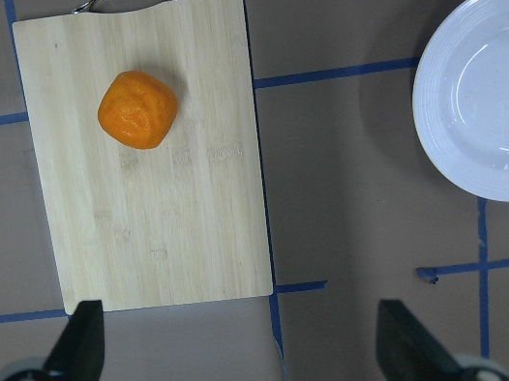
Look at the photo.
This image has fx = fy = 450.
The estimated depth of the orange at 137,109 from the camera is forty-one centimetres.
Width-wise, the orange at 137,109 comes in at seven centimetres.
